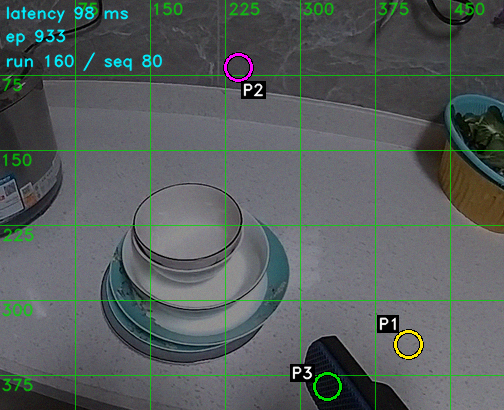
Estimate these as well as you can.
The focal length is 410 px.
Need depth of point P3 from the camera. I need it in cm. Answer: 10.0
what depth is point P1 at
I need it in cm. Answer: 47.0
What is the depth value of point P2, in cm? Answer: 75.8
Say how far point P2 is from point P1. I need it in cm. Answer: 56.4
